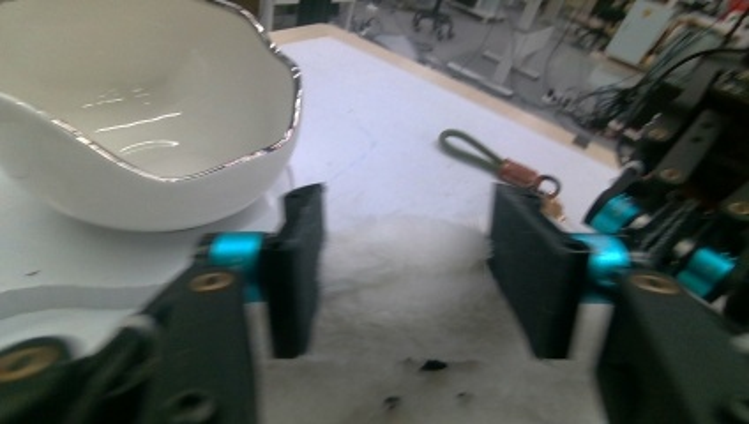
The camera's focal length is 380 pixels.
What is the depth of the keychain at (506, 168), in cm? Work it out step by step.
Actual size ≈ 12.3 cm
Endpoints: (447, 131), (559, 202)
Size in pixels = √((559 - 447)² + (202 - 131)²) = 133 px
Depth = focal length · actual size / size in pixels = 380 · 12.3 / 133 = 35.1 cm
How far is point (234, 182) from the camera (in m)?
0.170
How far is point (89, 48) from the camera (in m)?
0.190
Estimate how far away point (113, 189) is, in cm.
14.7
